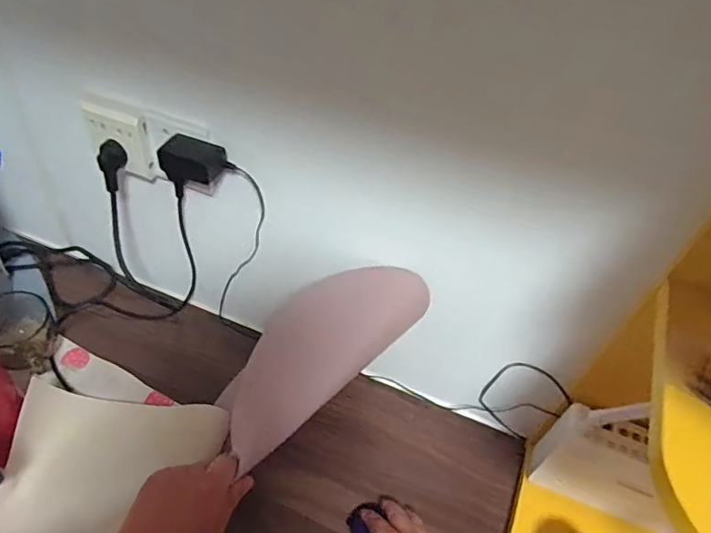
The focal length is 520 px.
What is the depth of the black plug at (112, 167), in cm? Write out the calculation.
Opposite edges: (120, 144), (106, 191)
Actual size ≈ 6.3 cm
Size in the image = √((120 − 106)² + (191 − 144)²) = 49 px
Depth = focal length × actual size / size in the image = 520 × 6.3 / 49 = 66.9 cm
